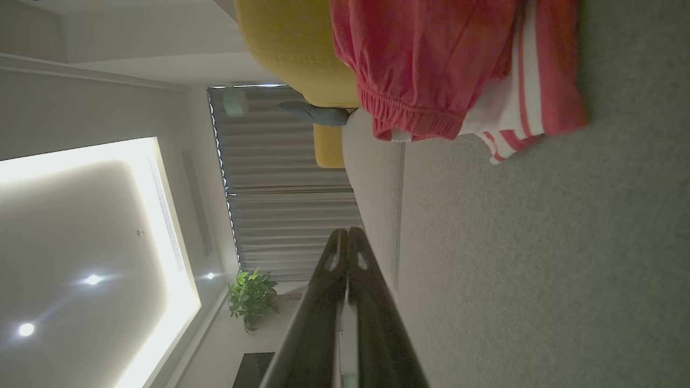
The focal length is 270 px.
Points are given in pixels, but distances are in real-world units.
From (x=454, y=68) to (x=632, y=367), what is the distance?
15.9 centimetres

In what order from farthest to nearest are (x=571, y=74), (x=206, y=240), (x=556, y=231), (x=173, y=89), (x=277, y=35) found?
(x=206, y=240)
(x=173, y=89)
(x=277, y=35)
(x=556, y=231)
(x=571, y=74)

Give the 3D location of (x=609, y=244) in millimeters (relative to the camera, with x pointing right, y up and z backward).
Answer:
(115, -13, -111)

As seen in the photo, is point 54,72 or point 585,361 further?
point 54,72

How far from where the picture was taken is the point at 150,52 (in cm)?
160.4

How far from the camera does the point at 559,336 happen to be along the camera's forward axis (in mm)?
138

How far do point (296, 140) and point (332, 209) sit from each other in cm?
112.9

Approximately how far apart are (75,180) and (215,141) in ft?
6.10

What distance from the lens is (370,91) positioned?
0.530ft

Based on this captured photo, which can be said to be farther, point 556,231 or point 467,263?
point 467,263

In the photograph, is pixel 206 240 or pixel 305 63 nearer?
pixel 305 63

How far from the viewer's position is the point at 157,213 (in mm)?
2851

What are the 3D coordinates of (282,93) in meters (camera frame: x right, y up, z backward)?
(-0.826, 1.605, -3.474)

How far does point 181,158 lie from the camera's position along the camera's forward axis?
332.3 cm

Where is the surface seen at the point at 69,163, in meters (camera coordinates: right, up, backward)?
(-2.071, 0.394, -1.900)

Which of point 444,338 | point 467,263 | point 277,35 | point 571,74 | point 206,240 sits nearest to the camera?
point 571,74

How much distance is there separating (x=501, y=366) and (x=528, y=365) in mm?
28

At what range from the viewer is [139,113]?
2622 mm

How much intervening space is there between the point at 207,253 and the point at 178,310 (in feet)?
3.07

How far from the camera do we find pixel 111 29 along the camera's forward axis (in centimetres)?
154.4

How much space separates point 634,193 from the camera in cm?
10.0

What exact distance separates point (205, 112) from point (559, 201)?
413.6cm

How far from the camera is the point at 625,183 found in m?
0.10
